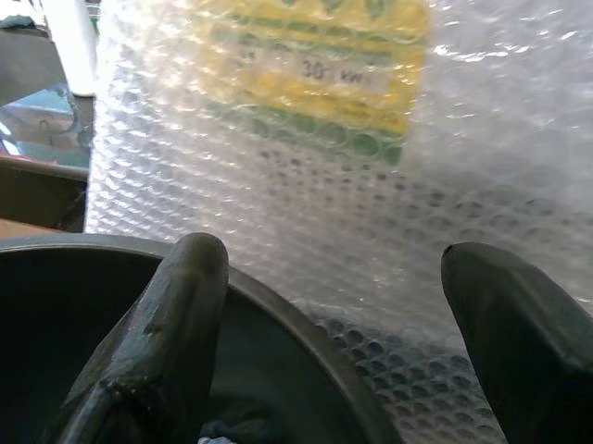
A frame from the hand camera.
Operator: Using depth, how far is point 344,373 from point 527,247?
A) 5.3 centimeters
B) 7.7 centimeters
Robot: B)
Operator: How far off is point 236,131 from whoever took this picture?
A) 8.3 centimeters
B) 14.8 centimeters
Robot: B)
Operator: depth of point 563,256 relative to point 542,70, how much more
Robot: 2.5 centimeters.
